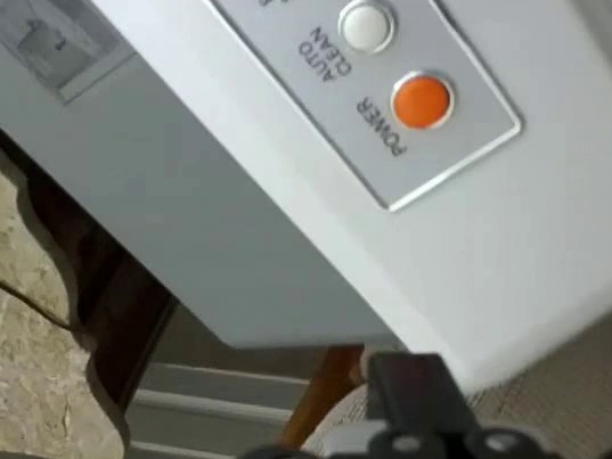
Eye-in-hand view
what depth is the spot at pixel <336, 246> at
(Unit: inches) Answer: 10.4 inches.
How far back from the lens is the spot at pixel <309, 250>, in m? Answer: 0.311 metres.
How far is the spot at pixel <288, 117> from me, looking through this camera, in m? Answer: 0.243 metres.
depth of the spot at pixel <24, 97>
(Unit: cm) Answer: 31.0 centimetres.
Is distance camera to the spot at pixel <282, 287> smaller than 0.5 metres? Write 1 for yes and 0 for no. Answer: 1
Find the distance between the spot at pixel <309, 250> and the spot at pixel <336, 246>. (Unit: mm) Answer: 48 millimetres.
